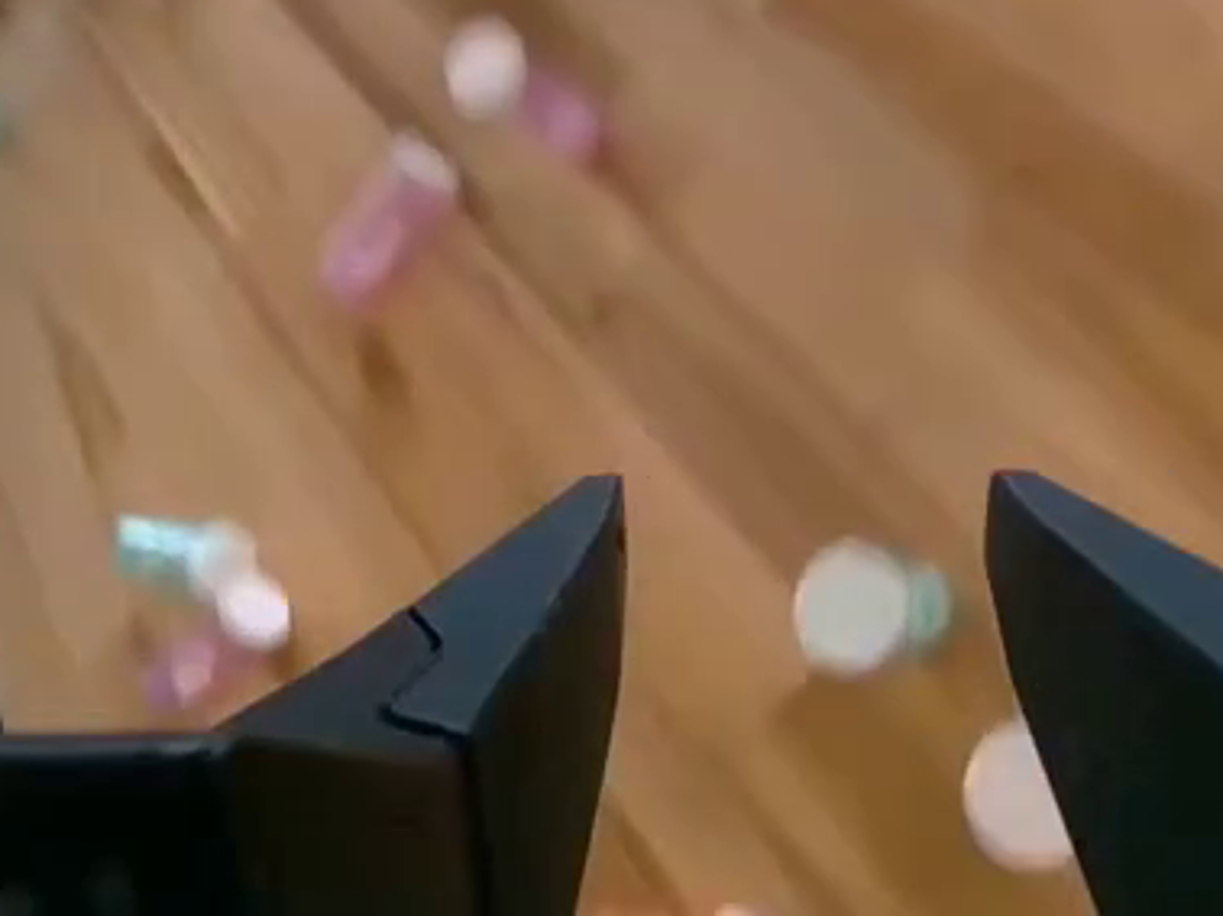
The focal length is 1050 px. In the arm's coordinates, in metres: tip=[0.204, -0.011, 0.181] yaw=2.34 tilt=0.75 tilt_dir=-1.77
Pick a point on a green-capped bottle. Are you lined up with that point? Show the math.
Green-capped bottle: at (862, 606)
Spot straight below the gripper: (1110, 558)
Error right in the picture ≈ -0.050 m
Error up in the picture ≈ -0.013 m
Picture right, in the arm's axes = (cos(yaw), sin(yaw)) = (cos(2.34), sin(2.34)) = (-0.696, 0.718)
Picture up, in the arm's axes = (-sin(yaw), cos(yaw)) = (-0.718, -0.696)
Move = error right * picture right + error up * picture up = -0.050 * (-0.696, 0.718) + (-0.013) * (-0.718, -0.696) = (0.044, -0.027) m
Goal = tip + move = (0.204, -0.011) + (0.044, -0.027) = (0.248, -0.038) m
Distance to move = sqrt(0.044^2 + (-0.027)^2) = 0.052 m
Lined up (within 0.02 m)? 0.052 >= 0.02, so no
